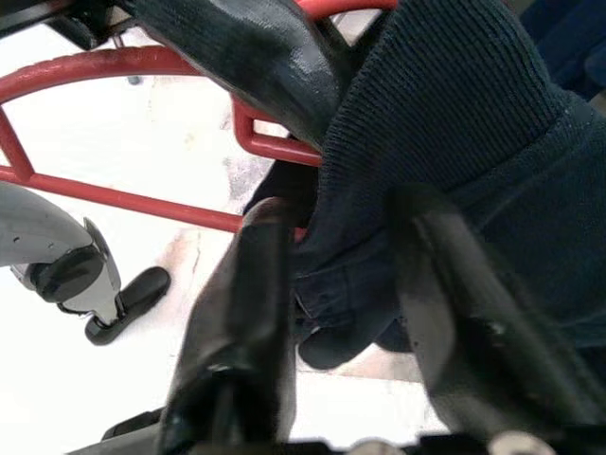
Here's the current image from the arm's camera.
Q1. Does the camera see the spot at 539,84 from a shorter distance than the spot at 184,294?
A1. yes

Q2. At what distance from the camera does the spot at 307,253 appear?
A2. I'd say 108 mm.

Q3. Roughly how far is the spot at 542,79 from the spot at 6,352 in the actual scene?
A3. About 915 mm, straight-line.

Q4. Checking: how far is the spot at 539,84 from the spot at 184,294?
A4. 771 mm

Q5. Does the spot at 32,69 appear closer to the camera than the spot at 542,79 in this picture?
A5. no

Q6. Say which is nearer to the lens: the spot at 6,352 or the spot at 323,72.
A6. Going with the spot at 323,72.

